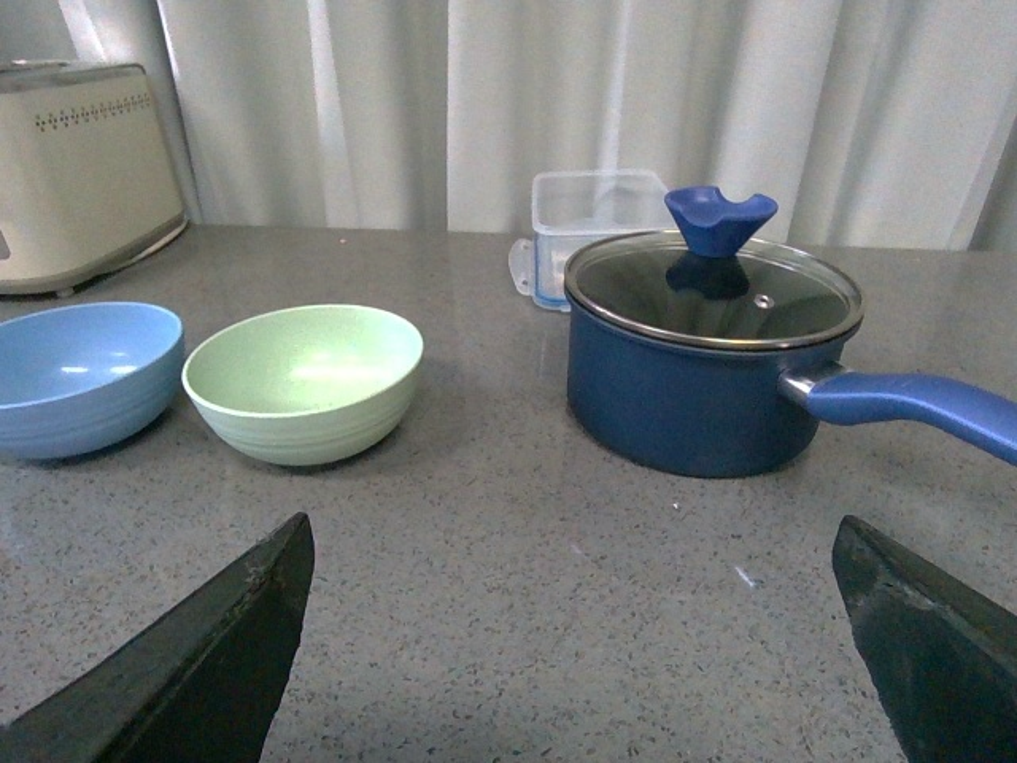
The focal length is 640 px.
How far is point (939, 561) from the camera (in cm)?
30.2
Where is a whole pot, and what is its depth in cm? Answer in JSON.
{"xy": [693, 350], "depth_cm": 30.5}
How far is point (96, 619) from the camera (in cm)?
27.1
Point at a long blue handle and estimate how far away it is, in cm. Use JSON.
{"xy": [979, 417], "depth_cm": 24.1}
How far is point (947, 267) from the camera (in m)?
0.649
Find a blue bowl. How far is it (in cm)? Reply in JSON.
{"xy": [72, 372], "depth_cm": 41.3}
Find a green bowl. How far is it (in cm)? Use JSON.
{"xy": [297, 385], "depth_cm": 41.5}
